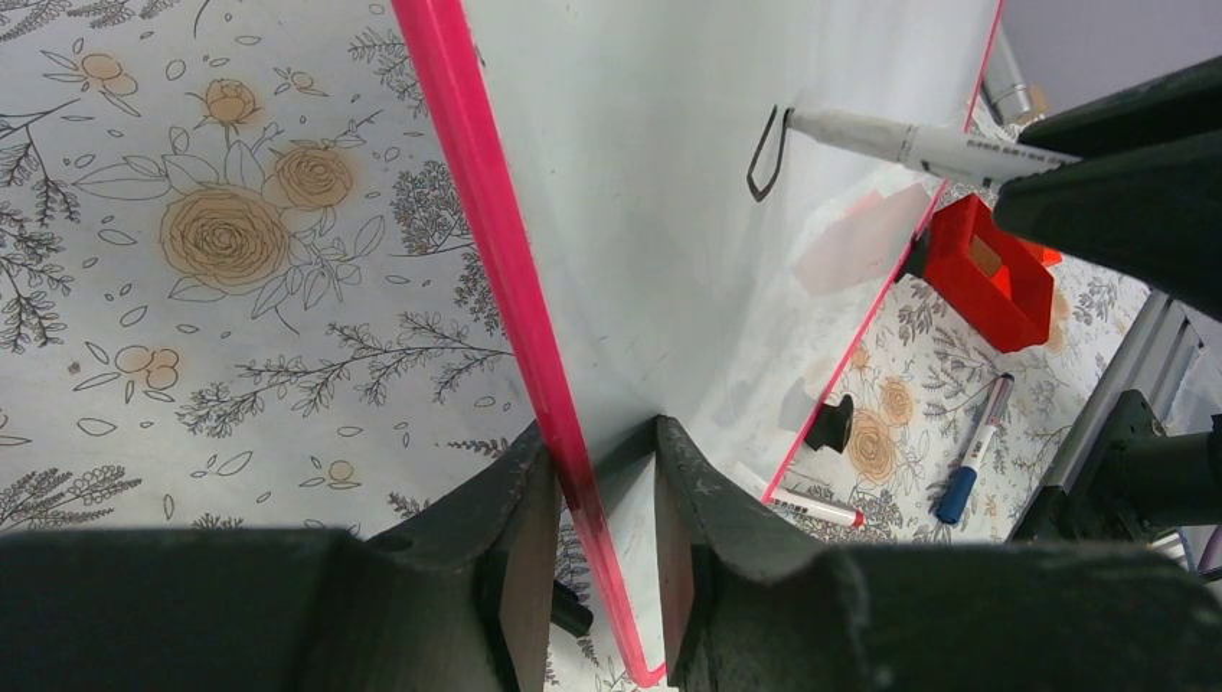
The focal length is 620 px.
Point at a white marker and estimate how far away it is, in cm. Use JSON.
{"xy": [982, 162], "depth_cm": 13.1}
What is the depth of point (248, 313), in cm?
21.5
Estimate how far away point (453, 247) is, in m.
0.261
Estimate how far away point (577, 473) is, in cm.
12.1
